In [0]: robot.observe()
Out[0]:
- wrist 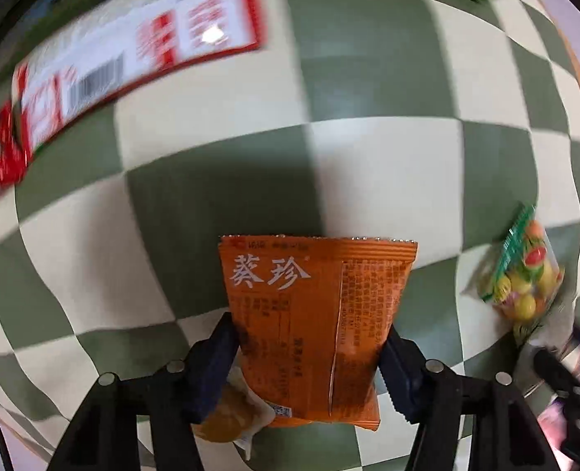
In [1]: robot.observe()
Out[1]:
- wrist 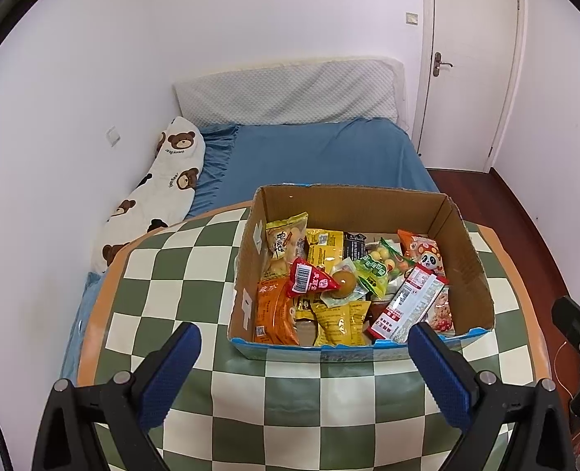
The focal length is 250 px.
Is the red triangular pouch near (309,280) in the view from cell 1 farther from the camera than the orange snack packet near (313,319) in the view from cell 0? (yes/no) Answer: Yes
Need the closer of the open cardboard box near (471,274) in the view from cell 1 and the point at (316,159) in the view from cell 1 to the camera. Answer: open cardboard box near (471,274) in the view from cell 1
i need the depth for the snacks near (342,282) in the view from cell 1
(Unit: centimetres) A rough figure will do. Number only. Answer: 34
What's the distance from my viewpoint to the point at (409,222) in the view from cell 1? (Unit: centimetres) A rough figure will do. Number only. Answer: 42
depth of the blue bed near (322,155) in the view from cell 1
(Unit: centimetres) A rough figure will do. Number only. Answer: 135
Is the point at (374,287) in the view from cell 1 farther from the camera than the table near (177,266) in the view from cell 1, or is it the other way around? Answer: table near (177,266) in the view from cell 1
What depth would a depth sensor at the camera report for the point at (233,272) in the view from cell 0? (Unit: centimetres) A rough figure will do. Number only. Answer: 8
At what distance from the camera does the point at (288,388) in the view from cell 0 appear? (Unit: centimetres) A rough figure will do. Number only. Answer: 9
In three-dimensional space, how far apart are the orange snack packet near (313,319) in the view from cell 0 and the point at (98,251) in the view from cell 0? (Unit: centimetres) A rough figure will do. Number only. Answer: 11
